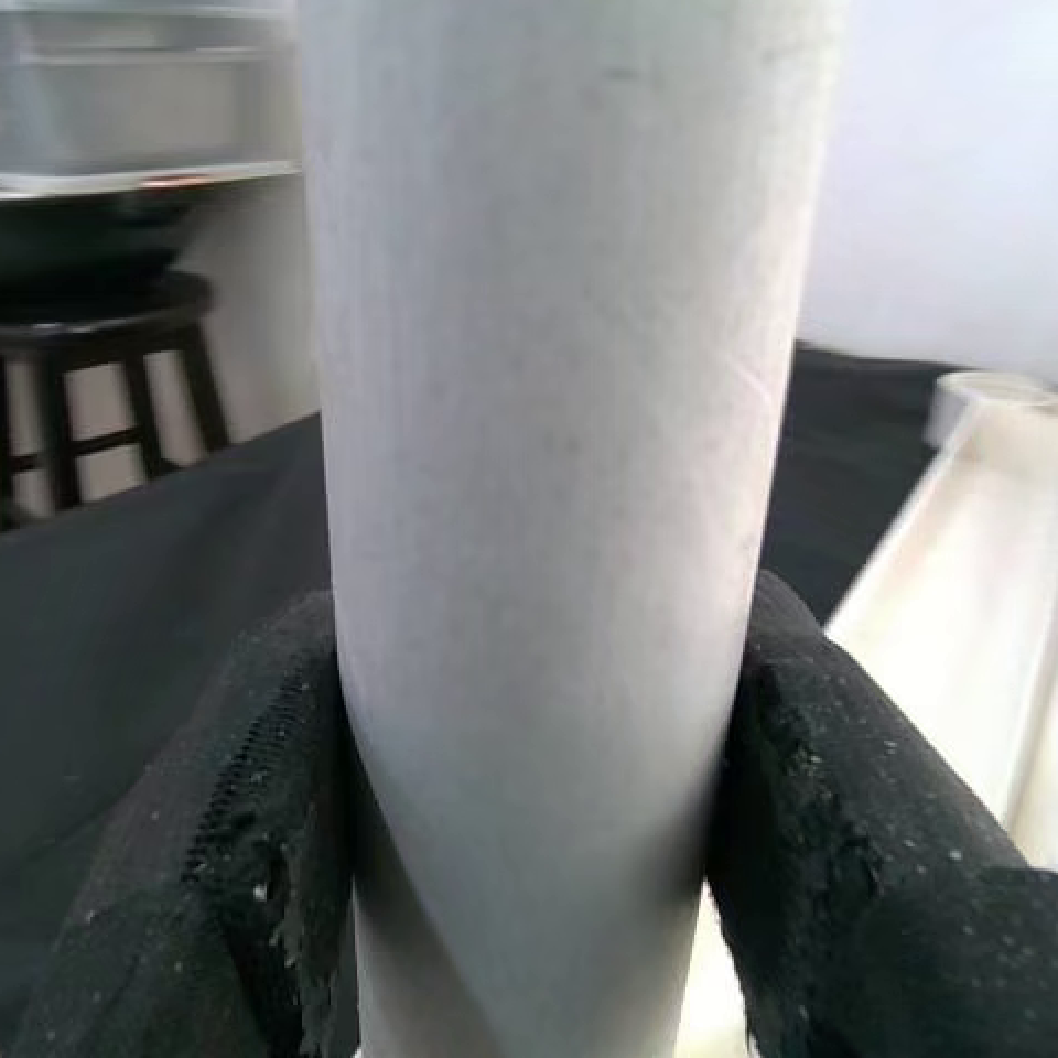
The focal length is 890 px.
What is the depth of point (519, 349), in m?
0.055
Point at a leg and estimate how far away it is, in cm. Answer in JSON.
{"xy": [58, 457], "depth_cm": 87.9}
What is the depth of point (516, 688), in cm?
6.2
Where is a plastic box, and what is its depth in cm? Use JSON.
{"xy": [18, 87], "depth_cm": 76.1}
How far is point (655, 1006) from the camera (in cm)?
8.0
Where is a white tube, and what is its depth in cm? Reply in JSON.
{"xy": [563, 188], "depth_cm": 5.3}
